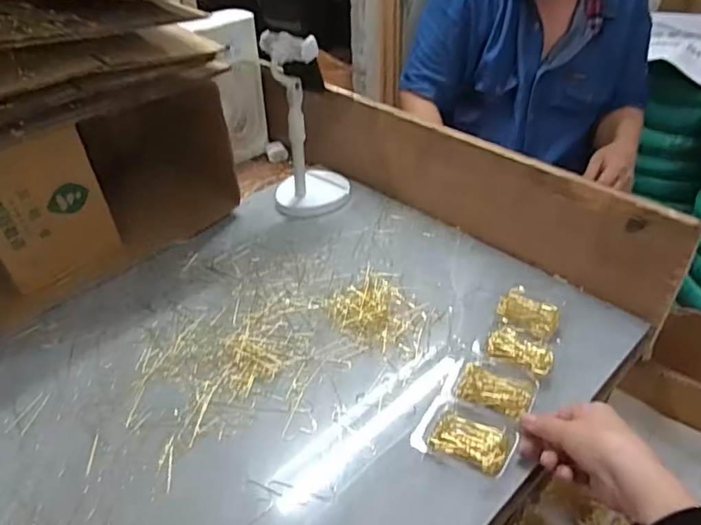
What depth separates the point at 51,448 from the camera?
53.9 centimetres

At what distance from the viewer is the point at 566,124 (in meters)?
1.224

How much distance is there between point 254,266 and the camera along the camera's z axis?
0.769 metres

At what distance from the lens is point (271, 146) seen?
1.101 metres

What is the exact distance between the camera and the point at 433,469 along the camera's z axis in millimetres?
509

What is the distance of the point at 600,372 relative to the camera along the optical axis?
60.5cm

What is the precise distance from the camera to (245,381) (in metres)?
0.599

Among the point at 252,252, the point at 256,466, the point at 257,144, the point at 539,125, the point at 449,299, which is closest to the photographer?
the point at 256,466

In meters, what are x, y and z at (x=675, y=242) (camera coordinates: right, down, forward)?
(0.356, -0.022, 0.594)

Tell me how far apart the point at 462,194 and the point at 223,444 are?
0.480 m

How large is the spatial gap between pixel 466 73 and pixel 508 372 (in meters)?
0.805

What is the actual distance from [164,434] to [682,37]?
168.5 cm

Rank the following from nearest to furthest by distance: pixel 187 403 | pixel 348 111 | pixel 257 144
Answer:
pixel 187 403, pixel 348 111, pixel 257 144

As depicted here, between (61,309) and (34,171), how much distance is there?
178 mm

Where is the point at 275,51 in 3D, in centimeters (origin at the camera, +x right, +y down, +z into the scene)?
(-10.2, -28.9, 74.5)

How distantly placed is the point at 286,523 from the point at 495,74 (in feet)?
3.341

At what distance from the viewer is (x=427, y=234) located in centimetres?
82.4

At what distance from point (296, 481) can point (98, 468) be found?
19.2 centimetres

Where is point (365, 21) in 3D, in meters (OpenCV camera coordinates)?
(0.048, -0.777, 1.753)

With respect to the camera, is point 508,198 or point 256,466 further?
point 508,198

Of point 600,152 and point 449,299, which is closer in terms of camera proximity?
point 449,299

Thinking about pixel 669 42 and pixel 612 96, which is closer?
pixel 612 96

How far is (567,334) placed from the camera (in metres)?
0.656
